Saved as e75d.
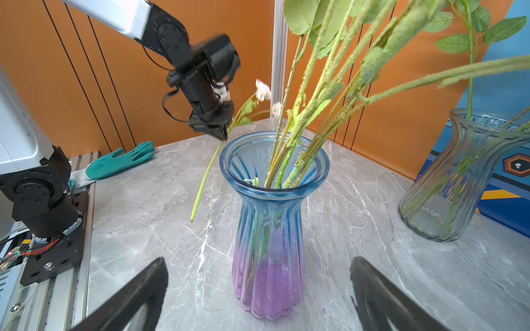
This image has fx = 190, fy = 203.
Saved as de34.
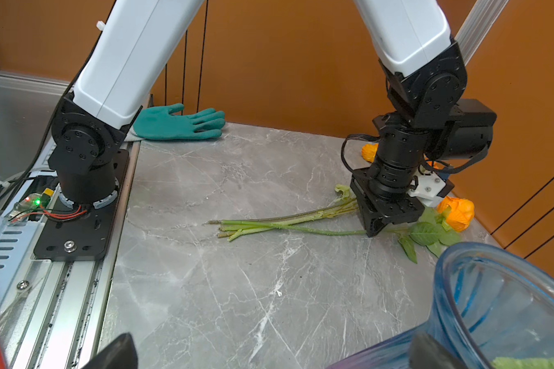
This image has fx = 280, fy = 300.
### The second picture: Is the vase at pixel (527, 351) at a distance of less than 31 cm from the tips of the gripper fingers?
yes

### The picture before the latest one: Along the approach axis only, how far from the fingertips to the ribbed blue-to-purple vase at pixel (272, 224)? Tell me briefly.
Roughly 6.8 cm ahead of the tips.

